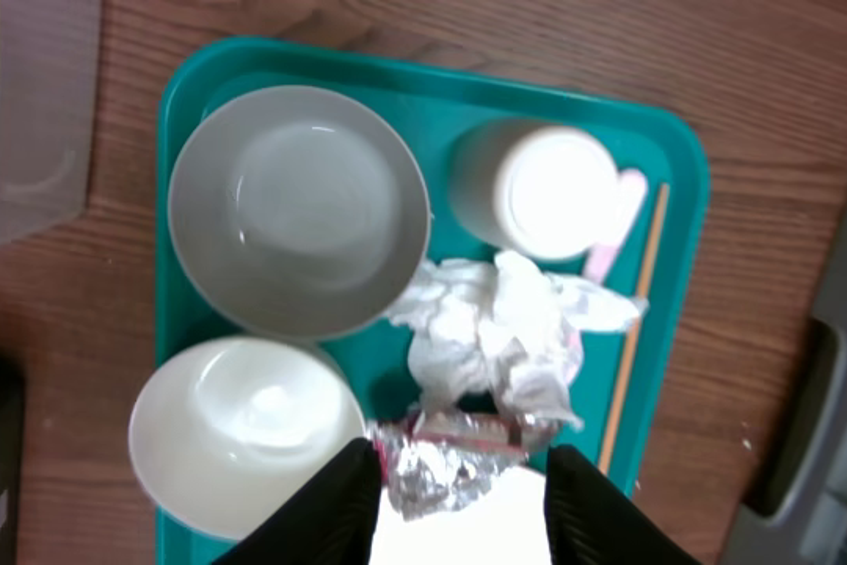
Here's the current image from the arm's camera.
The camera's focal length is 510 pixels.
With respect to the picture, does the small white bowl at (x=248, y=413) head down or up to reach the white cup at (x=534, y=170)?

up

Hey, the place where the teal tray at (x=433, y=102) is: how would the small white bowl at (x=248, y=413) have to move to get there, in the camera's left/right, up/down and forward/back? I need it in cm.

right: 11.4 cm, up: 17.8 cm, back: 2.6 cm

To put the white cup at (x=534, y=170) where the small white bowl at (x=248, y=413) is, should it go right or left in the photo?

left

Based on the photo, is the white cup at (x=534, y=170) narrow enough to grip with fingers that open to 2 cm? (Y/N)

N

